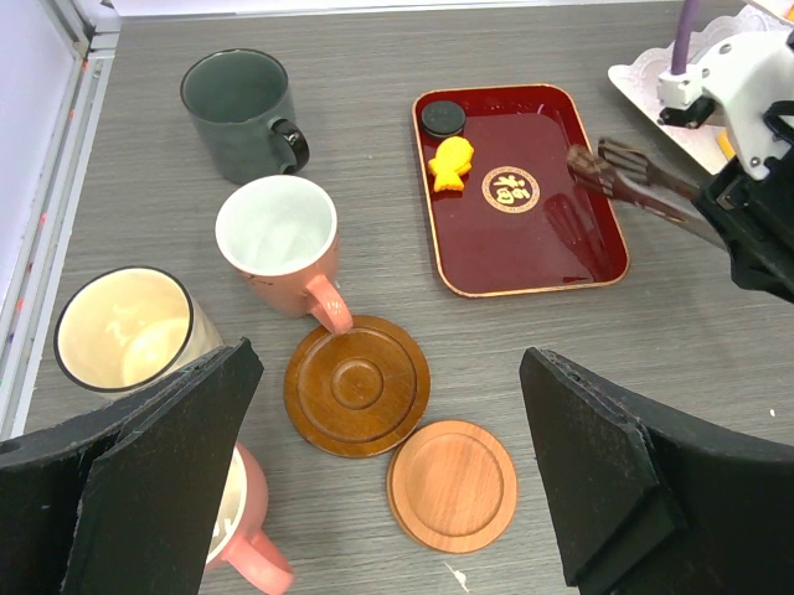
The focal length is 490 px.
Operator: Turning the picture a quarter turn clockwise, is the dark mug @ [236, 89] then above or below the black round sweet @ [442, 117]?
Robot: Above
Operator: If a horizontal line sweeps up the photo from its bottom edge, which would it touch first, the pink mug @ [277, 236] or the black round sweet @ [442, 117]?
Robot: The pink mug
Operator: After a horizontal flip (left swapped with right), which half of the image would the cream mug @ [130, 327] be in, left or right?
Robot: Right
Operator: In standard pixel coordinates, does the dark mug @ [236, 89] have a smaller x-coordinate than the black round sweet @ [442, 117]?
Robot: Yes
Operator: If the pink mug @ [277, 236] were shoved to the left across the picture, would it head toward the middle or the edge?
Robot: The edge
